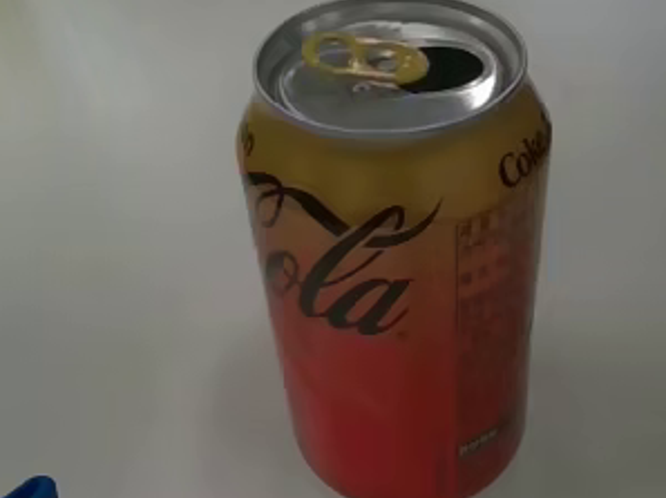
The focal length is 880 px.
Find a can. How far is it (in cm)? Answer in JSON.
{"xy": [405, 255], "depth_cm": 16.9}
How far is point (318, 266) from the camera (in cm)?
17.6
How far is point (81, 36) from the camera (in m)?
0.44
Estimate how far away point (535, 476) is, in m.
0.24
